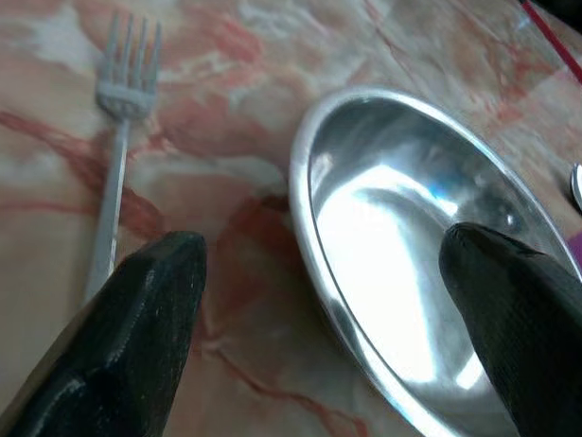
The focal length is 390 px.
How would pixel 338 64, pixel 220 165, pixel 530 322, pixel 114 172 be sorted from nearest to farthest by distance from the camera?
1. pixel 530 322
2. pixel 114 172
3. pixel 220 165
4. pixel 338 64

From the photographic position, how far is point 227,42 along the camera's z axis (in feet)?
0.766

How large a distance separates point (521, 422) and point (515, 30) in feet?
2.531

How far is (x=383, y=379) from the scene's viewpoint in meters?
0.111

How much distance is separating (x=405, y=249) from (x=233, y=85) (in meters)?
0.131

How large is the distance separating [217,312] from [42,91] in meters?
0.116

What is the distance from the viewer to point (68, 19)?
0.595 ft

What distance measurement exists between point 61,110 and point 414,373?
0.611ft

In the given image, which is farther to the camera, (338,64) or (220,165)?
(338,64)

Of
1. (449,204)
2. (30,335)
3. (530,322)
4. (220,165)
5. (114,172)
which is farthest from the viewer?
(449,204)

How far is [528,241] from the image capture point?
20.6cm

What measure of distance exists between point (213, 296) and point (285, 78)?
0.157m

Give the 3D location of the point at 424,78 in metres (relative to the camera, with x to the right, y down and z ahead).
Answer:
(0.124, -0.130, 0.350)

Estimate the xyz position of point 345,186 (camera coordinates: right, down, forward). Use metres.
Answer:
(0.028, -0.016, 0.195)

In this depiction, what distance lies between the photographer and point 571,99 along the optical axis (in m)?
0.580

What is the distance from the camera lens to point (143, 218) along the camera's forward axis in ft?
0.480

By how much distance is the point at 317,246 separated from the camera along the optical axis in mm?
123

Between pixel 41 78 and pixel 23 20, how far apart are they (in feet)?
0.116

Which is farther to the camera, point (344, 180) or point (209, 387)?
point (344, 180)

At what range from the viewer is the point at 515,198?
0.686ft

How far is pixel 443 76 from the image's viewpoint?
0.377 m

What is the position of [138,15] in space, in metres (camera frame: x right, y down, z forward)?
(-0.083, -0.111, 0.206)

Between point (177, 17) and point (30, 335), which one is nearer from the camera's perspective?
point (30, 335)
